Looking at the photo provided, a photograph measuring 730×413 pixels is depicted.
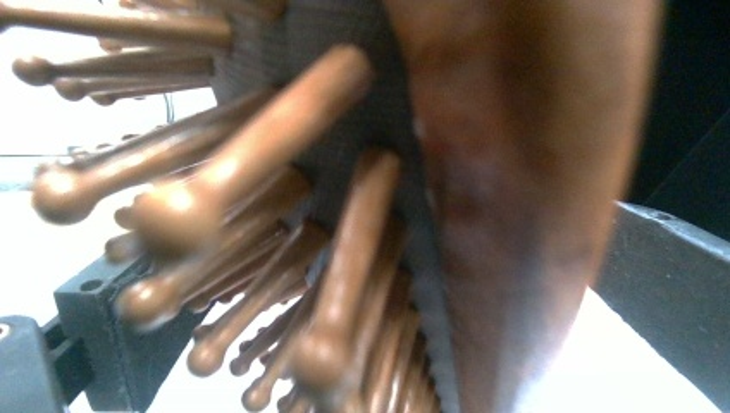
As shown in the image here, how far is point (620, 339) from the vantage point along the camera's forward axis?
0.309 meters

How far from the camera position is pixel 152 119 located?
131.9 cm

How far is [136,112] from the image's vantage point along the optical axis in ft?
4.279

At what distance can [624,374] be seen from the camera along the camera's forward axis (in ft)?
0.918

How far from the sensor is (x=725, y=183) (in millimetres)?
823

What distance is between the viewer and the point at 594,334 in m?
0.305
